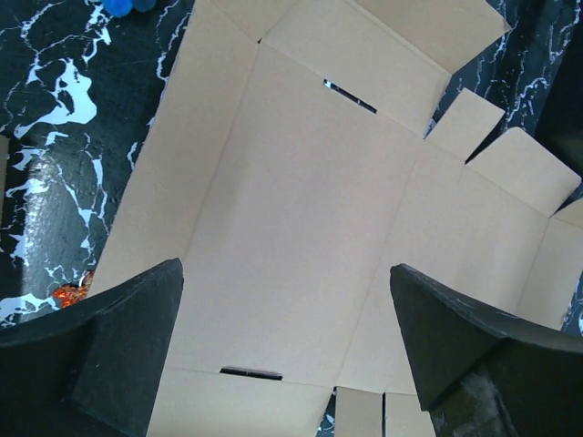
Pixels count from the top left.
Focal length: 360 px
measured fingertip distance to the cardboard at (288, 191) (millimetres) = 154
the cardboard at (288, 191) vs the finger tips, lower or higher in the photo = higher
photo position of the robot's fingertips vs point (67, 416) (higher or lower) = higher
